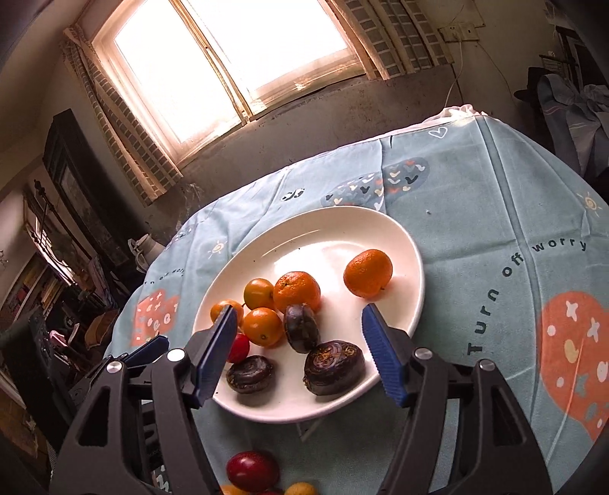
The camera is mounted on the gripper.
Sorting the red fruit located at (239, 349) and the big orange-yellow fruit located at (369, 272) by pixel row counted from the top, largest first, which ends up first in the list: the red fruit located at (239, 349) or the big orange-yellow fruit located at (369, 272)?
the red fruit
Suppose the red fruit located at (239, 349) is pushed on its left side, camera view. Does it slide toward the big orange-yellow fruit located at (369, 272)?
yes
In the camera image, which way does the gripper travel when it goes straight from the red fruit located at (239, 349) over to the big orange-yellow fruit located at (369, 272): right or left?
right
